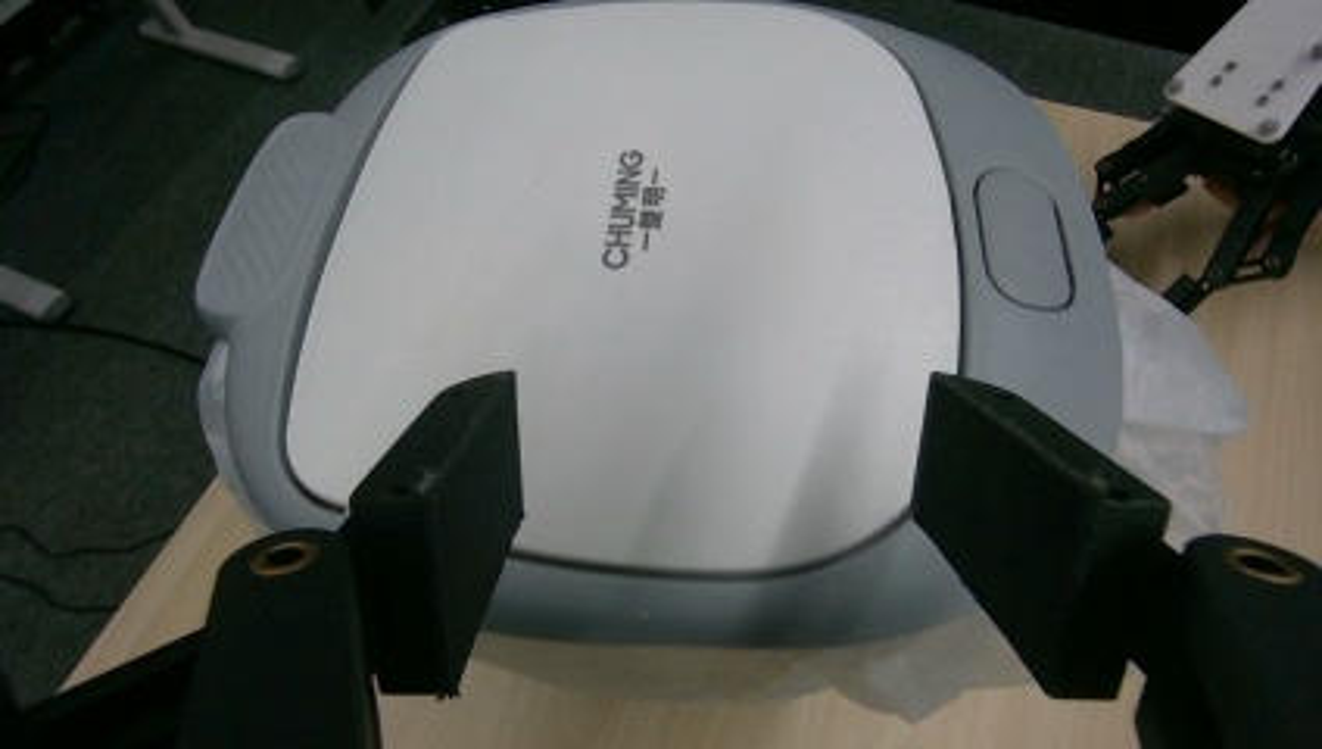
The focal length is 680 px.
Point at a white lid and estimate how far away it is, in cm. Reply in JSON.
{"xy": [721, 363], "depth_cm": 14.6}
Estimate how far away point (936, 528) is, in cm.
9.7
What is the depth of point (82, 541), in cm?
111.1
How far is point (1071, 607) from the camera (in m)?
0.07
